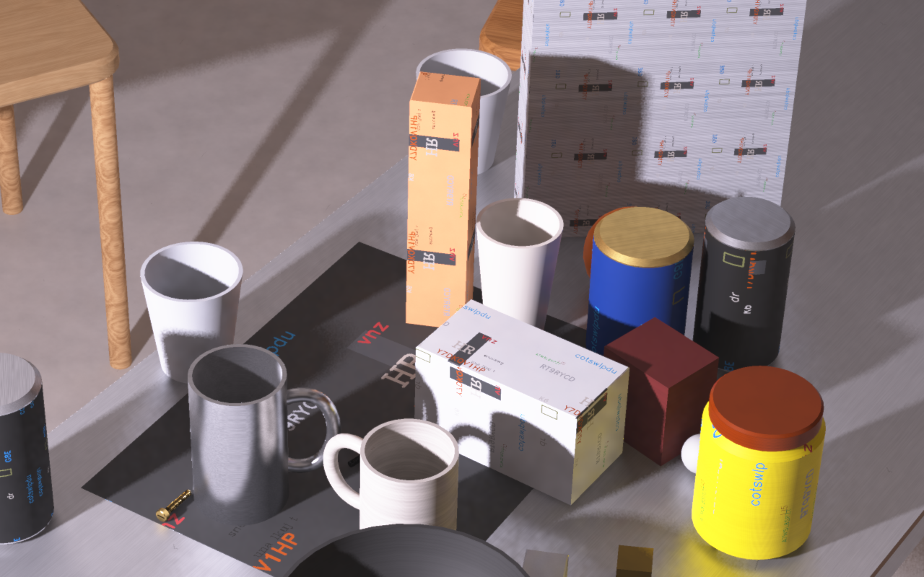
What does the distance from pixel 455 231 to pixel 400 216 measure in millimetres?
181

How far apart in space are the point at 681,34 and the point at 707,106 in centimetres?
7.1

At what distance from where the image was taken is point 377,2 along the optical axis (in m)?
3.900

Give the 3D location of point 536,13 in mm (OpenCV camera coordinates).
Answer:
(56, -208, 1881)

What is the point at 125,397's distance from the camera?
183.5cm

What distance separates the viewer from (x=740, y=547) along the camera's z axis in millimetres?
1700

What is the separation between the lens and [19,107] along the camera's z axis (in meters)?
3.633

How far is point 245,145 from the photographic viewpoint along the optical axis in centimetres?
356.9

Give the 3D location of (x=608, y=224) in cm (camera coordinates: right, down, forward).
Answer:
(10.8, -4.7, 183.7)

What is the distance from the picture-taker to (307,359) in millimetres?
1876

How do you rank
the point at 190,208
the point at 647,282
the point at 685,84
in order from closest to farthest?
the point at 647,282 → the point at 685,84 → the point at 190,208

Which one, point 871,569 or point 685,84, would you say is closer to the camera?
point 871,569

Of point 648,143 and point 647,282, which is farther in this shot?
point 648,143

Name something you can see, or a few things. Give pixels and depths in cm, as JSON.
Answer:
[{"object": "mug", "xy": [245, 433], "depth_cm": 167.7}, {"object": "cup", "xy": [518, 257], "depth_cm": 183.7}]

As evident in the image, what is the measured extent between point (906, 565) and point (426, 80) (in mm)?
1307

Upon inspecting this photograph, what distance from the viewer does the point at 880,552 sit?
1.723 meters

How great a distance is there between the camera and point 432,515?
5.438 feet

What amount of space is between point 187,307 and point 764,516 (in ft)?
1.444
